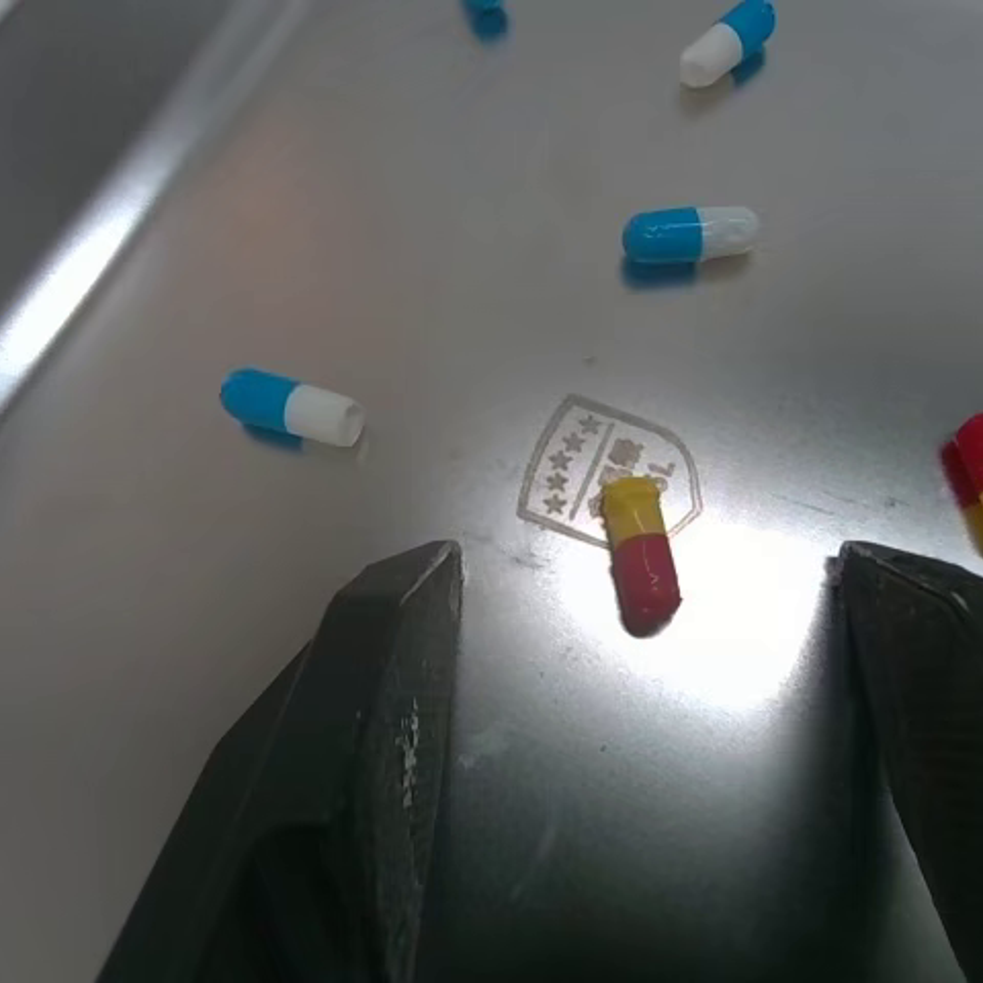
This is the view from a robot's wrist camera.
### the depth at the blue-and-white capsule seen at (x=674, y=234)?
11.9 cm

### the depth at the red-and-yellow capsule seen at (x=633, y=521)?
10.6 cm

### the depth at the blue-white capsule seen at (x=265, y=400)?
10.6 cm

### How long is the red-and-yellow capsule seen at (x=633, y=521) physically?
2.1 cm

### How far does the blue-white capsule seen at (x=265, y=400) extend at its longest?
1.9 cm

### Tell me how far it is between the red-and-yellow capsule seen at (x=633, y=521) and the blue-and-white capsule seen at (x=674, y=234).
4.4 cm

